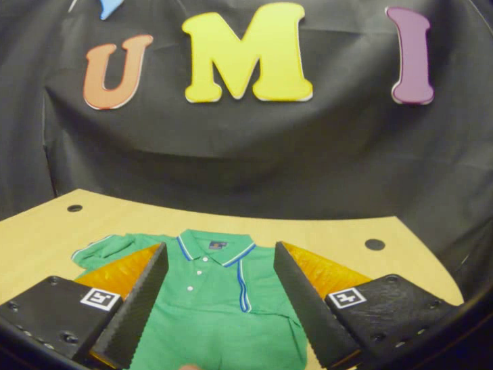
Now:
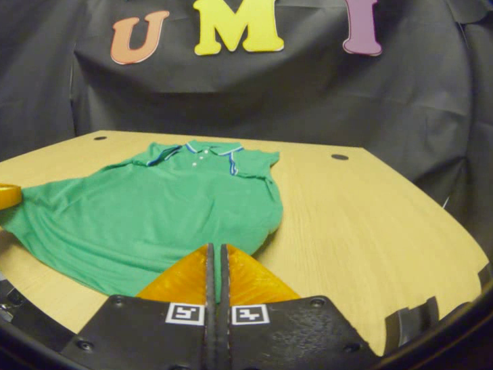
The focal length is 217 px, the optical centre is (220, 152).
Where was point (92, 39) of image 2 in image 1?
[65, 72]
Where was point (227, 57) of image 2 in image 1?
[231, 108]
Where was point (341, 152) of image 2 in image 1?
[376, 235]
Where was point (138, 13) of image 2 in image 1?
[115, 37]
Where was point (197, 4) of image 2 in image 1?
[187, 25]
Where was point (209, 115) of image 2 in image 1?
[209, 184]
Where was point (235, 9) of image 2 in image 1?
[240, 34]
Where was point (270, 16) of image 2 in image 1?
[292, 45]
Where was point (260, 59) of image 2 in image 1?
[278, 113]
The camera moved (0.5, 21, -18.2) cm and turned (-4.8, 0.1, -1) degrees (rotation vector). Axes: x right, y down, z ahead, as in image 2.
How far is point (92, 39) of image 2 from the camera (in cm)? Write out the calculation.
Same point in image 1: (65, 72)
Lens distortion: too large to triangulate
Depth by eye ≈ 83.5 cm
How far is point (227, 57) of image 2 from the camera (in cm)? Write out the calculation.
Same point in image 1: (231, 108)
Lens distortion: too large to triangulate
Depth by eye ≈ 71.6 cm
